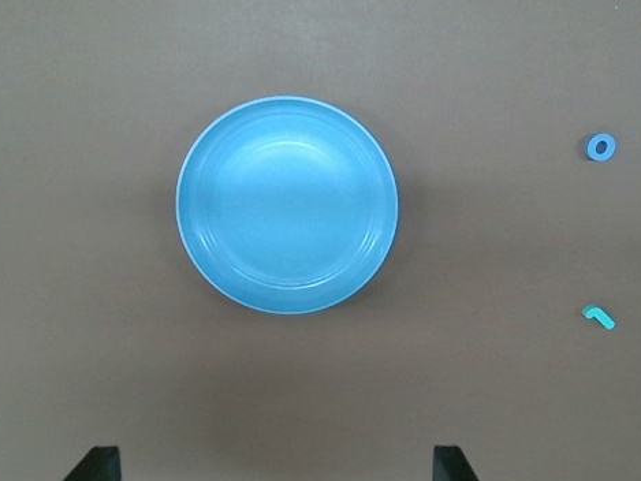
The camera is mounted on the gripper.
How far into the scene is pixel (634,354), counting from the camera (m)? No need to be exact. 0.54
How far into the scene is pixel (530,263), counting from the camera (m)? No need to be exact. 0.51
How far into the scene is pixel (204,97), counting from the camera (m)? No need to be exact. 0.47
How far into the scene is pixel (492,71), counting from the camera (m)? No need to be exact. 0.47
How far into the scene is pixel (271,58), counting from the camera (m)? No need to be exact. 0.46
